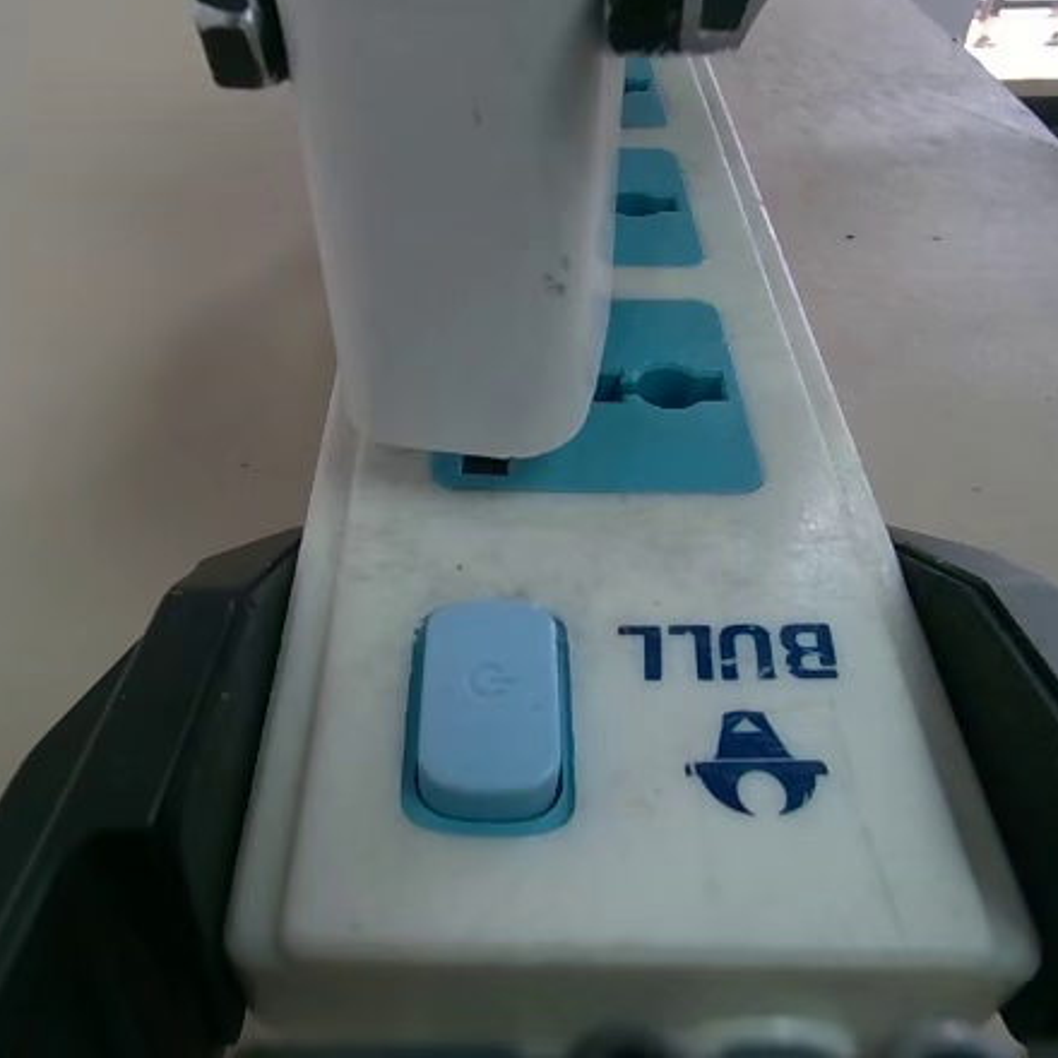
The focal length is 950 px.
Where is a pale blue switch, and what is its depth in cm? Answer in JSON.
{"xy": [494, 696], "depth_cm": 7.5}
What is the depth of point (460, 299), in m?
0.079
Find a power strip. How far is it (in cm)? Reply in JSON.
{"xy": [775, 852], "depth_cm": 7.0}
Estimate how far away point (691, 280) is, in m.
0.119
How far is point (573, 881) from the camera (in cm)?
6.8
